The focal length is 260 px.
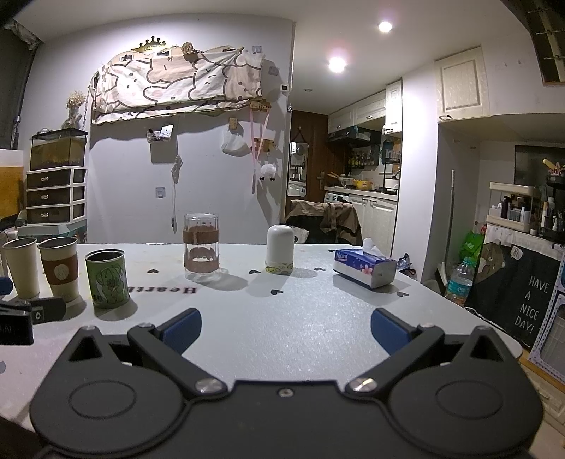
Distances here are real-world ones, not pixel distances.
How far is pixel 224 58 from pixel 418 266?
1.847 m

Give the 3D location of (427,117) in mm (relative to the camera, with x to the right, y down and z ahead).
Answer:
(997, -918, 1539)

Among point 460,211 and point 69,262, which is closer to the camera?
point 69,262

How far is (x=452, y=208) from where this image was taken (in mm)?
1506

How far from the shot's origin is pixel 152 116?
1.095 m

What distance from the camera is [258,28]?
1.128 meters

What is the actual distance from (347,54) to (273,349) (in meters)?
2.031

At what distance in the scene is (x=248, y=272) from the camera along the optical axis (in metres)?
0.574

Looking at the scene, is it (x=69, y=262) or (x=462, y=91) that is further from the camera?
(x=462, y=91)

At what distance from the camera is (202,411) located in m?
0.047

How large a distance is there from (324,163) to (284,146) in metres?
2.307

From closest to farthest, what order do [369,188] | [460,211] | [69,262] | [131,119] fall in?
[69,262], [131,119], [460,211], [369,188]

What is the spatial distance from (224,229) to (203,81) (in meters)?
0.812

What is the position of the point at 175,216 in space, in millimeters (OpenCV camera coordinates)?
(-597, -153, 1298)

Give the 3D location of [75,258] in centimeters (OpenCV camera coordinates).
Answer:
(-36.8, 2.3, 34.5)

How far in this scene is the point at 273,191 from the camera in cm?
138.5

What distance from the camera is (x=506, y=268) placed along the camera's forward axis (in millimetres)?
1096

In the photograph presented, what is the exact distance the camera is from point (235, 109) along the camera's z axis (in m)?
1.214

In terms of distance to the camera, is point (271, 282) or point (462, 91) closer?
point (271, 282)

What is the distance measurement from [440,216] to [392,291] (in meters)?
1.432

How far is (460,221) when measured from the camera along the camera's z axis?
166.2 cm

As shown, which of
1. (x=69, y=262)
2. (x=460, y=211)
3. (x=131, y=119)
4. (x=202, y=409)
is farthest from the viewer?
(x=460, y=211)

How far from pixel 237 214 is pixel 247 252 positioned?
69.2cm
